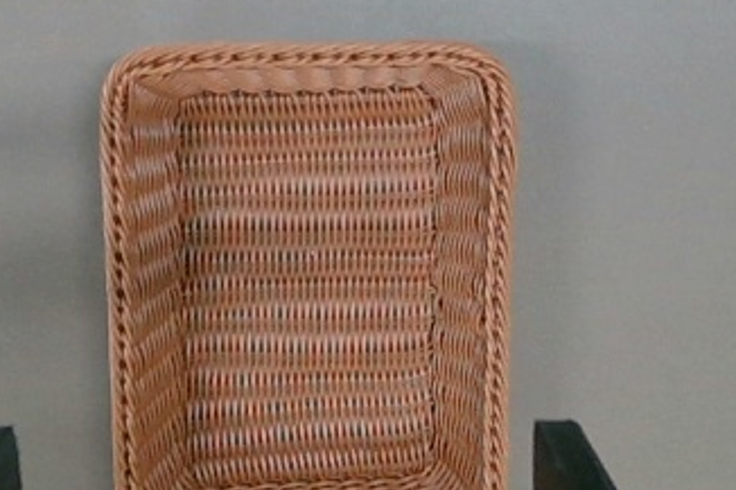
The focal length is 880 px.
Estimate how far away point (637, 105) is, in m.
0.57
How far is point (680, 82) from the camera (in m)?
0.57
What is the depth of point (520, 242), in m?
0.58
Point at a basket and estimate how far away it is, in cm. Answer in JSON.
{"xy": [308, 197], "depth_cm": 56.6}
